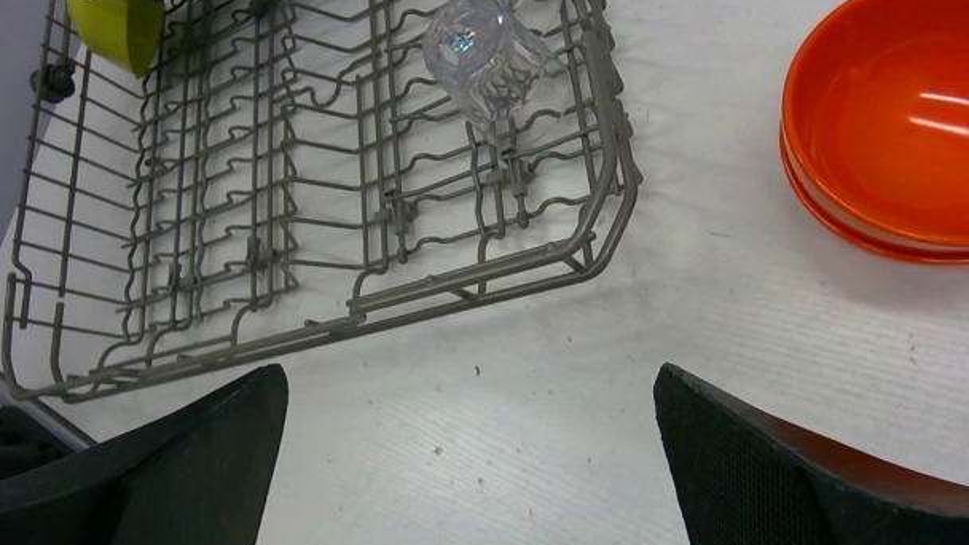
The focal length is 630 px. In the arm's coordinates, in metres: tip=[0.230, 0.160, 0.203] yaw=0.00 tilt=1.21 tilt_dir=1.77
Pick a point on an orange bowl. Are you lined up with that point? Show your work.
Orange bowl: at (875, 109)
Going straight down, the gripper lands at: (652, 414)
Gap right in the image ≈ 0.111 m
Gap up in the image ≈ 0.114 m
Image right, in the arm's axes = (cos(yaw), sin(yaw)) = (cos(0.00), sin(0.00)) = (1.000, 0.000)
Image up, in the arm's axes = (-sin(yaw), cos(yaw)) = (0.000, 1.000)
Move = gap right × image right + gap up × image up = 0.111 × (1.000, 0.000) + 0.114 × (0.000, 1.000) = (0.111, 0.114) m
New position = tip + move = (0.230, 0.160) + (0.111, 0.114) = (0.341, 0.274) m
Length of the move = √(0.111² + 0.114²) = 0.159 m
Lined up (within 0.02 m)? 0.159 ≥ 0.02, so no
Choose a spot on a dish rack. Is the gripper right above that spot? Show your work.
Dish rack: at (276, 195)
Going straight down, the gripper lands at: (652, 414)
Gap right in the image ≈ -0.259 m
Gap up in the image ≈ 0.169 m
Image right, in the arm's axes = (cos(yaw), sin(yaw)) = (cos(0.00), sin(0.00)) = (1.000, 0.000)
Image up, in the arm's axes = (-sin(yaw), cos(yaw)) = (0.000, 1.000)
Move = gap right × image right + gap up × image up = -0.259 × (1.000, 0.000) + 0.169 × (0.000, 1.000) = (-0.259, 0.169) m
New position = tip + move = (0.230, 0.160) + (-0.259, 0.169) = (-0.029, 0.329) m
Length of the move = √((-0.259)² + 0.169²) = 0.309 m
Lined up (within 0.02 m)? 0.309 ≥ 0.02, so no
